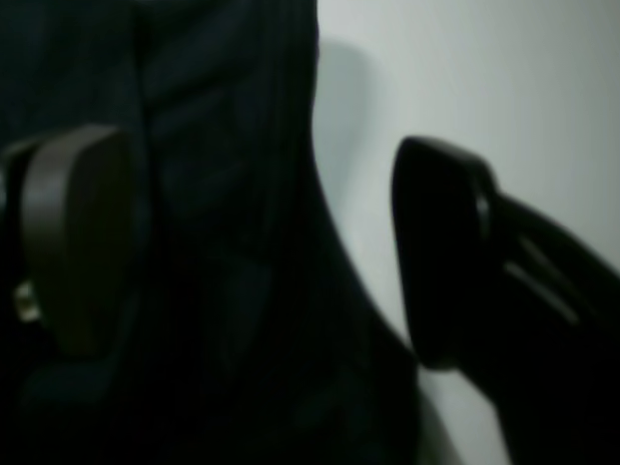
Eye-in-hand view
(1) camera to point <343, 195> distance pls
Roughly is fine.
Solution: around 228 mm
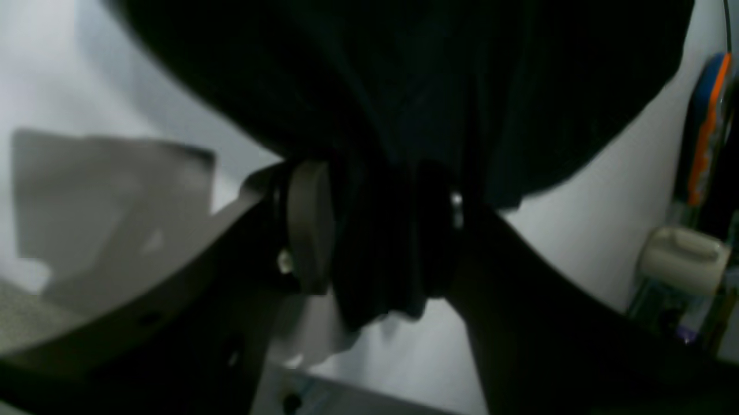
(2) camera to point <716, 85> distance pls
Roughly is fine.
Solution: around 324 mm
